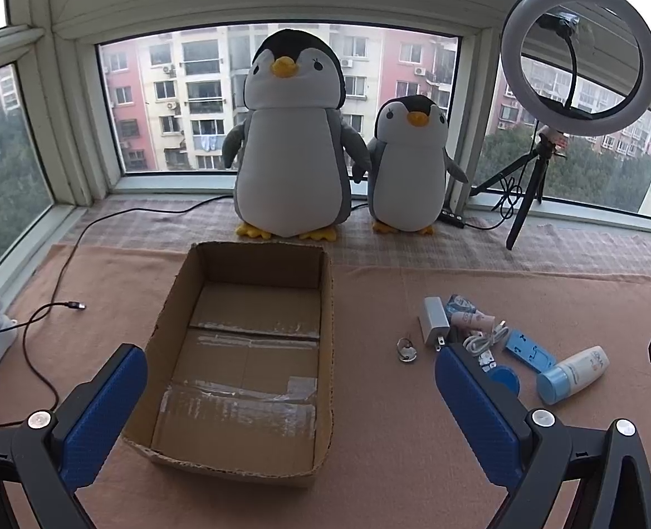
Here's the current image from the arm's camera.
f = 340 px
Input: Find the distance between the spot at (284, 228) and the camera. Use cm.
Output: Looks like 50.1 centimeters.
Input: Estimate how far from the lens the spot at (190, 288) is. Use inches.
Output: Depth: 15.2 inches.
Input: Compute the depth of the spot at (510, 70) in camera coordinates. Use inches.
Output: About 14.4 inches from the camera.
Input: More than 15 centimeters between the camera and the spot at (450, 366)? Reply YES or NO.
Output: NO.
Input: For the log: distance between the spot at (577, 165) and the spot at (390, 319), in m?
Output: 0.581 meters
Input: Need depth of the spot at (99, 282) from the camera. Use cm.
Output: The spot at (99, 282) sits about 41.8 centimeters away.
